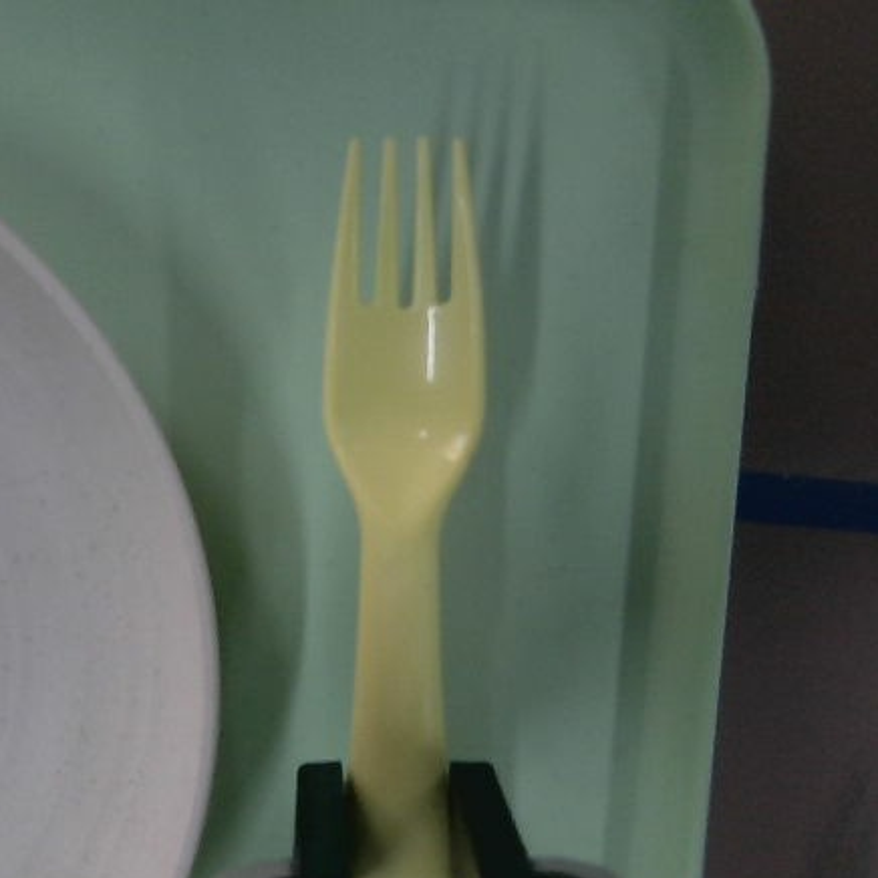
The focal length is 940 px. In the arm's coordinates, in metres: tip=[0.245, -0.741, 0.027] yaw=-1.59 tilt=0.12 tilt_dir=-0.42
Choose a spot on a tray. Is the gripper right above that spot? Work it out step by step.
Tray: pixel (154, 141)
Going straight down, the gripper lands at: (396, 822)
Gap right in the picture ≈ -0.040 m
Gap up in the picture ≈ 0.122 m
Picture right, in the arm's axes = (cos(yaw), sin(yaw)) = (cos(-1.59), sin(-1.59)) = (-0.019, -1.000)
Picture up, in the arm's axes = (-sin(yaw), cos(yaw)) = (1.000, -0.019)
Move = gap right × picture right + gap up × picture up = -0.040 × (-0.019, -1.000) + 0.122 × (1.000, -0.019) = (0.123, 0.038) m
Goal = tip + move = (0.245, -0.741) + (0.123, 0.038) = (0.368, -0.703) m
Length of the move = √(0.123² + 0.038²) = 0.129 m
Lined up (within 0.02 m)? 0.129 ≥ 0.02, so no
